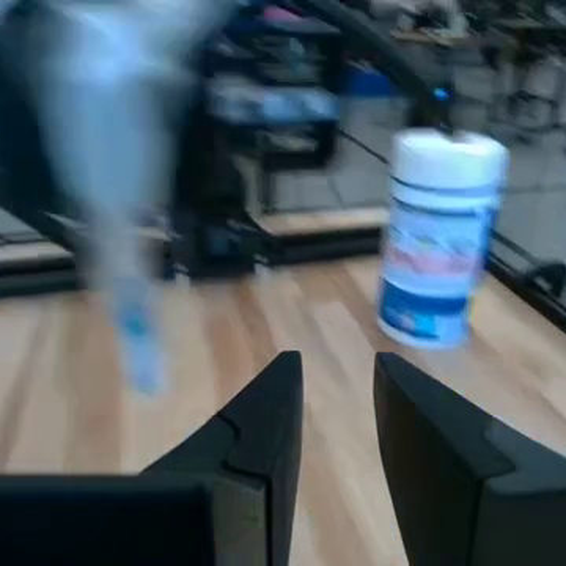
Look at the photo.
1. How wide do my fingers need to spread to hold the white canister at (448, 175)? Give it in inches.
Approximately 3.9 in.
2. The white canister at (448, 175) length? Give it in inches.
Approximately 8.6 in.
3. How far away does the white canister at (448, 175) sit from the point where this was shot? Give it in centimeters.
Approximately 46.8 cm.
